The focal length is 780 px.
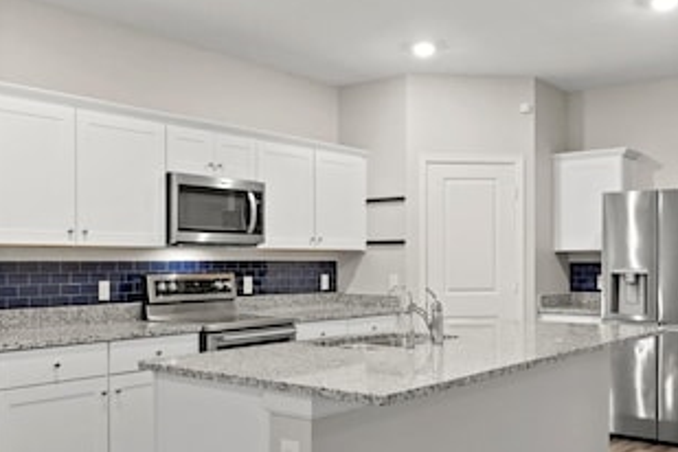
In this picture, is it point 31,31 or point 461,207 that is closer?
point 31,31

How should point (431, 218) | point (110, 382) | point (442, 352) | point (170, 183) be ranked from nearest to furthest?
point (442, 352), point (110, 382), point (170, 183), point (431, 218)

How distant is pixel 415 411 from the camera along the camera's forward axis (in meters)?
2.76

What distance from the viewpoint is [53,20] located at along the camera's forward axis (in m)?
4.47

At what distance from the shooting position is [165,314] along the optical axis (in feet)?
15.9

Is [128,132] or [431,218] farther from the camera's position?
[431,218]

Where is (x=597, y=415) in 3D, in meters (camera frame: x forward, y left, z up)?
(4.22, -1.42, -1.04)

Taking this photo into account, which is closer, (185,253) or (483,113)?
(185,253)

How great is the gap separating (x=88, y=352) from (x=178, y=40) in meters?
2.27

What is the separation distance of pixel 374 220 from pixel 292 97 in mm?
1148

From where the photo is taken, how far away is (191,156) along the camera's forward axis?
4.80 m

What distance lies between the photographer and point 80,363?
3772 millimetres

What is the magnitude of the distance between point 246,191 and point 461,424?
2.55 metres

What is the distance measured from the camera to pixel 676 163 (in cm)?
610

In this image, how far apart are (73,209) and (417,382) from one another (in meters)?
2.52

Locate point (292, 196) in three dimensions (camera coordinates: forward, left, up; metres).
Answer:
(5.57, 0.33, 0.21)

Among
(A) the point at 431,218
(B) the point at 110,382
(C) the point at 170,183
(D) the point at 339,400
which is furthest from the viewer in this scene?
(A) the point at 431,218

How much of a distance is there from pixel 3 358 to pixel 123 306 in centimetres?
125

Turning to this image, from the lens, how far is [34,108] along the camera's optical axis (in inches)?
157

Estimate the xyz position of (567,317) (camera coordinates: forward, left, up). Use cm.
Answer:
(605, -179, -72)

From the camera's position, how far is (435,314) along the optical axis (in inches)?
136

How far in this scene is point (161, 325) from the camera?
14.1ft

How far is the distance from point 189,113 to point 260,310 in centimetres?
148
